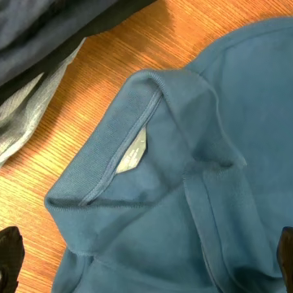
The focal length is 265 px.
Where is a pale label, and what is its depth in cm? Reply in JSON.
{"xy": [134, 152], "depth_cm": 25.0}
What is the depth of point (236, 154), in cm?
27.5
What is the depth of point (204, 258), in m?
0.265
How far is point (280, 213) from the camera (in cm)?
28.9
